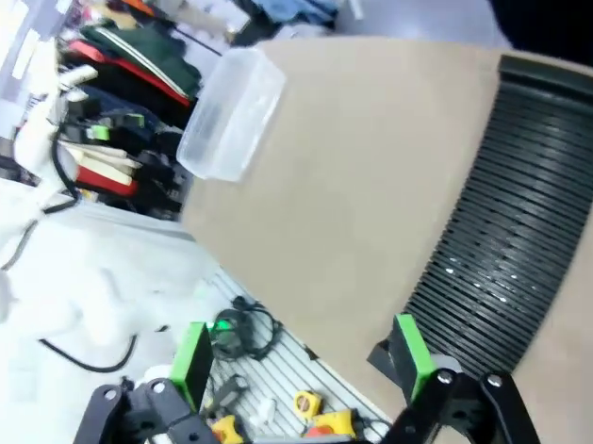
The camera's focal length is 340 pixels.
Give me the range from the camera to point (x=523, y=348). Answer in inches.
13 in.
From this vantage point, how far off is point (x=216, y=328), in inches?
36 in.
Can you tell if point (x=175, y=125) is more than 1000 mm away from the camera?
Yes.
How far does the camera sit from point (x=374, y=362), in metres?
0.43 m.
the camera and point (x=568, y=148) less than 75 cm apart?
Yes.
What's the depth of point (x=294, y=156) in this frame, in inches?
28 in.
